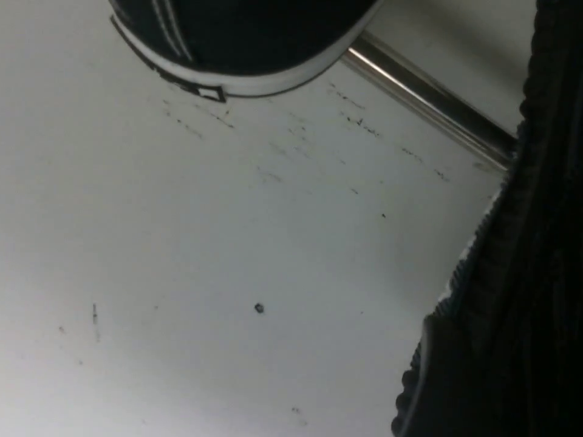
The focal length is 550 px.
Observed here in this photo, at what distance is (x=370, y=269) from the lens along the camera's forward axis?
217mm

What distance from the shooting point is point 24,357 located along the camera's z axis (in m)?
0.213

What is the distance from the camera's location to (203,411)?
21.5cm

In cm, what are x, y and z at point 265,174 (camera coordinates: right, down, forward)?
(-1.0, -1.7, 21.6)

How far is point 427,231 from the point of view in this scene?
21.8 centimetres

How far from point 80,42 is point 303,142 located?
92 millimetres

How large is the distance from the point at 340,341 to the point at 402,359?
0.026 metres

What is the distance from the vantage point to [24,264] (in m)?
0.213

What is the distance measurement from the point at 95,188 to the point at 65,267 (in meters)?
0.032

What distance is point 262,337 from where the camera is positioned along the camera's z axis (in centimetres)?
21.5

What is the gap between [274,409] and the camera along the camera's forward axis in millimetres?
216

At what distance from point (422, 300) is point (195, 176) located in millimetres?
103

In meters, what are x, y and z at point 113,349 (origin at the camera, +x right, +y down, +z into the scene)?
(-0.067, 0.050, 0.214)

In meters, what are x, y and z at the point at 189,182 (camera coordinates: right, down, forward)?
(-0.039, -0.014, 0.215)

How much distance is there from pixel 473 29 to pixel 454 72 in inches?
0.77

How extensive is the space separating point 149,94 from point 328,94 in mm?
69

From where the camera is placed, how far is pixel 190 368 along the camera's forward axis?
21.5 cm

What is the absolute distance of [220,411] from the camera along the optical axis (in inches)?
8.48
